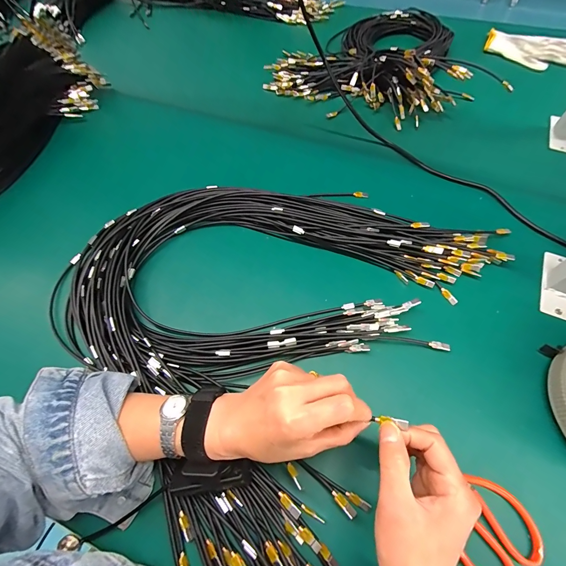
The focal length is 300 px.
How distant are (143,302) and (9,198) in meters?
0.384

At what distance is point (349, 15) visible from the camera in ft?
2.779

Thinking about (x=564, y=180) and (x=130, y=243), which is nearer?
(x=130, y=243)

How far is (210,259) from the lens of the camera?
0.441 m

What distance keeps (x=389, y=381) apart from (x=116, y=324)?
1.075ft

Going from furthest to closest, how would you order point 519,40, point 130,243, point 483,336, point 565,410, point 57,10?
point 57,10
point 519,40
point 130,243
point 483,336
point 565,410

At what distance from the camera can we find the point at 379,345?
0.356 metres

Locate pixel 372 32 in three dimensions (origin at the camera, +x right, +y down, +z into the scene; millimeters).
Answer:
(207, -578, 693)

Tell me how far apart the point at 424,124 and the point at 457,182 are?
0.500ft

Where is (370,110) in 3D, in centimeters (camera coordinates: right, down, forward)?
(17.4, -34.4, 60.0)

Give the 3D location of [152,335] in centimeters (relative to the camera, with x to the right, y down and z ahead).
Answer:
(-16.1, 6.5, 37.2)

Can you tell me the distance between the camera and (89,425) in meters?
0.255

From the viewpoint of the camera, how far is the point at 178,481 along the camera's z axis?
10.53 inches

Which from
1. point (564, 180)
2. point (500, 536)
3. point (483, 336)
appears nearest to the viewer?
point (500, 536)

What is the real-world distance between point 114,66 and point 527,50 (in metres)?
0.936

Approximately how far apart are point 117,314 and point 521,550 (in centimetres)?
47.2

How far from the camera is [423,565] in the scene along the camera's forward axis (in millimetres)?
188

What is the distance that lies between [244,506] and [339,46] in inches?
35.30

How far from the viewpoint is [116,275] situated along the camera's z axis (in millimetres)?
396

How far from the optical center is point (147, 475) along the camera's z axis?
0.983 ft

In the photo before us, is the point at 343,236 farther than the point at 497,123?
No

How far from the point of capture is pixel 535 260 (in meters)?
0.412

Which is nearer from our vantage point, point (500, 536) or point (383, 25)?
point (500, 536)
